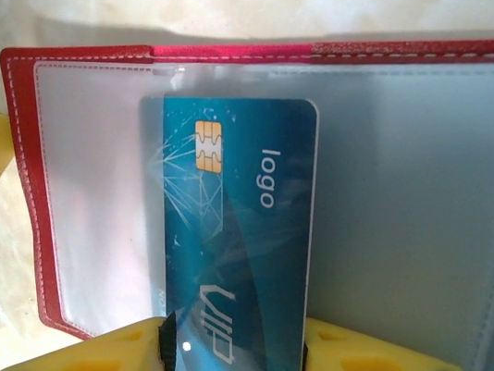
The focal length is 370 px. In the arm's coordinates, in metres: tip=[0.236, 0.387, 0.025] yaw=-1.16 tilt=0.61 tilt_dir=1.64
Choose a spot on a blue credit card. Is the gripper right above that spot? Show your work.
Blue credit card: pixel (238, 250)
Spot straight below the gripper: (231, 334)
Gap right in the picture ≈ 0.005 m
Gap up in the picture ≈ 0.026 m
Picture right, in the arm's axes = (cos(yaw), sin(yaw)) = (cos(-1.16), sin(-1.16)) = (0.399, -0.917)
Picture up, in the arm's axes = (-sin(yaw), cos(yaw)) = (0.917, 0.399)
Move = gap right × picture right + gap up × picture up = 0.005 × (0.399, -0.917) + 0.026 × (0.917, 0.399) = (0.026, 0.006) m
Goal = tip + move = (0.236, 0.387) + (0.026, 0.006) = (0.262, 0.393) m
Length of the move = √(0.026² + 0.006²) = 0.027 m
Lined up (within 0.02 m)? 0.027 ≥ 0.02, so no
